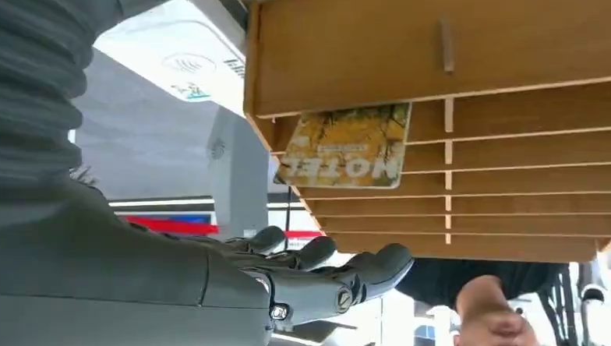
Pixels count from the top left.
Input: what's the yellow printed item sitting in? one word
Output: Rack
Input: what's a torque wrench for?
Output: It tightens a bolt or nut to a set torque.
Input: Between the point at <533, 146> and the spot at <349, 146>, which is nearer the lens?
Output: spot at <349, 146>
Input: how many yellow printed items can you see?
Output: There is one yellow printed item.
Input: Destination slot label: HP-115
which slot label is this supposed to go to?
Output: It should go to the slot labelled HP-115.
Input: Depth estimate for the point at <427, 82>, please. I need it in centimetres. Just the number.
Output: 13.8
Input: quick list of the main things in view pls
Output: robot hand, wooden rack, yellow printed item, person's arm
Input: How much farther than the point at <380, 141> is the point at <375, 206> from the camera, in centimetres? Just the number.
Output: 9.6
